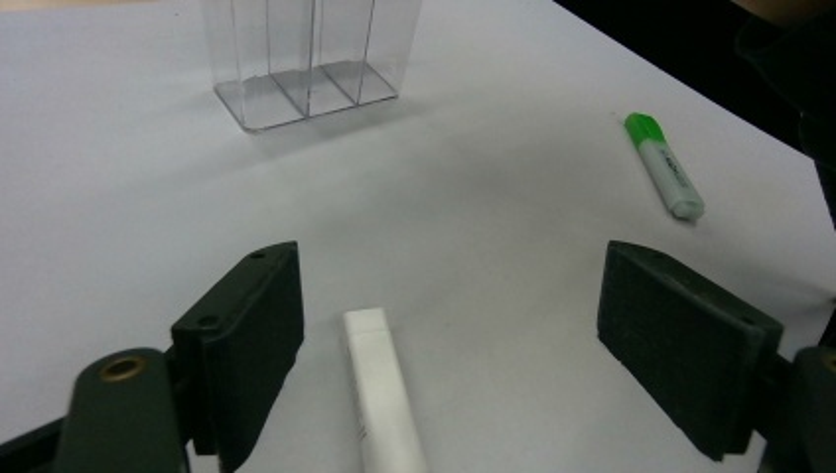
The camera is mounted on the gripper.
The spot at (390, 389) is 0.02 meters above the work surface.
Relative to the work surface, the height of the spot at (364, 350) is 0.02 meters.
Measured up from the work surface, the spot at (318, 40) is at 0.06 meters.
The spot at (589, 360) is 0.00 meters above the work surface.
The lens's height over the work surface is 0.19 meters.
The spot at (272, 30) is 0.07 meters above the work surface.
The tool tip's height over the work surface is 0.10 meters.
